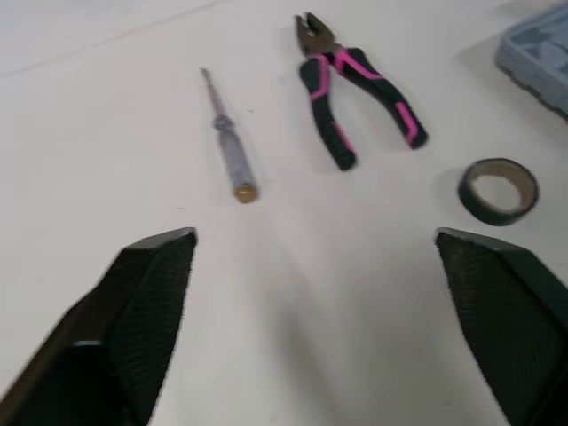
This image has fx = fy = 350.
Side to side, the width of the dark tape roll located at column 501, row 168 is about 1.6in.
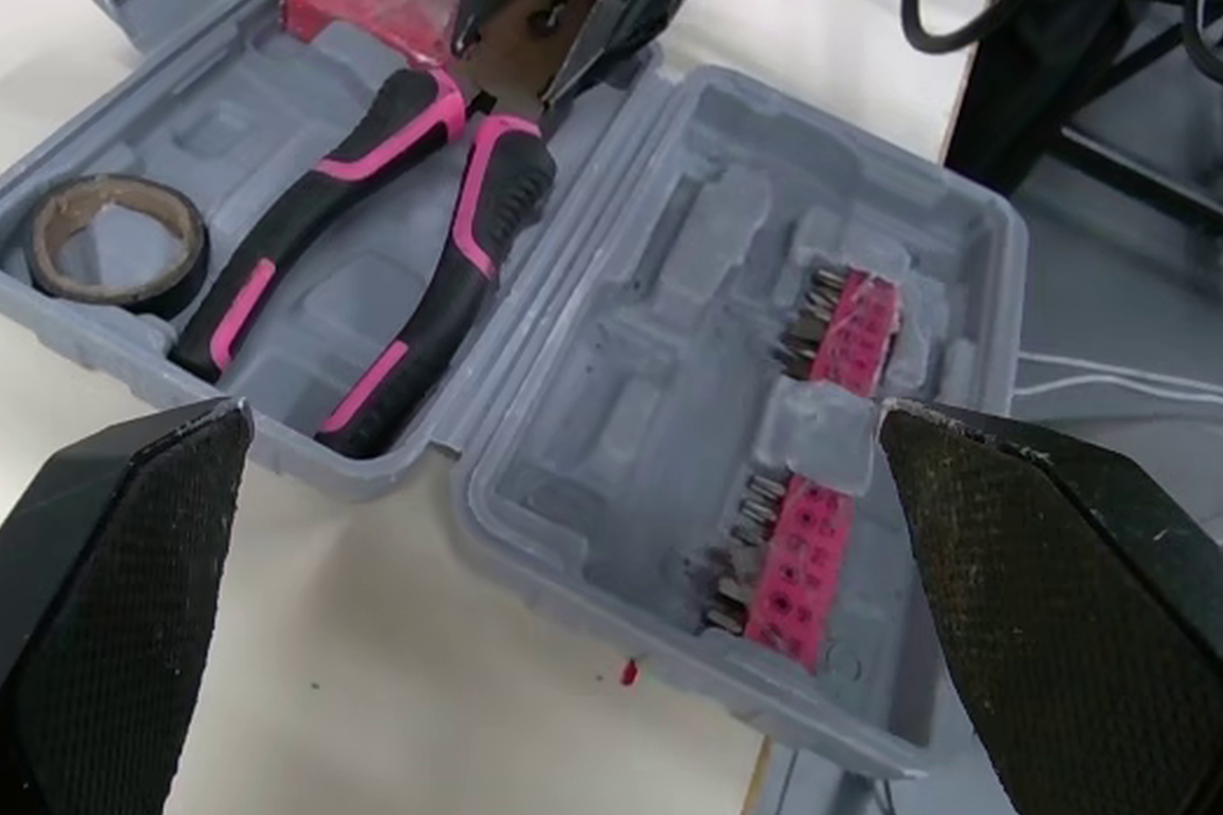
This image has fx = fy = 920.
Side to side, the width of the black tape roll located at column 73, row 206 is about 1.7in.
